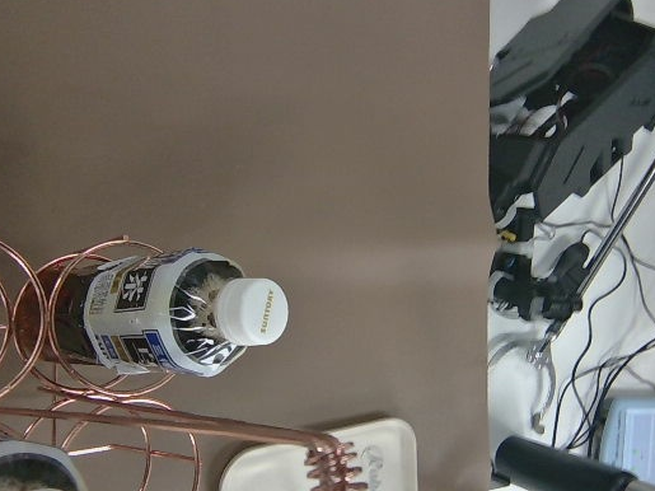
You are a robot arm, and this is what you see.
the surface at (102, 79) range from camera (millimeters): 471
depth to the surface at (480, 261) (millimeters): 687
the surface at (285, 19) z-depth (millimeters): 556
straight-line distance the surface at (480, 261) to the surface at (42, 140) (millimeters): 470
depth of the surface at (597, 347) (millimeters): 975
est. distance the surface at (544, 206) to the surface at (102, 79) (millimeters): 538
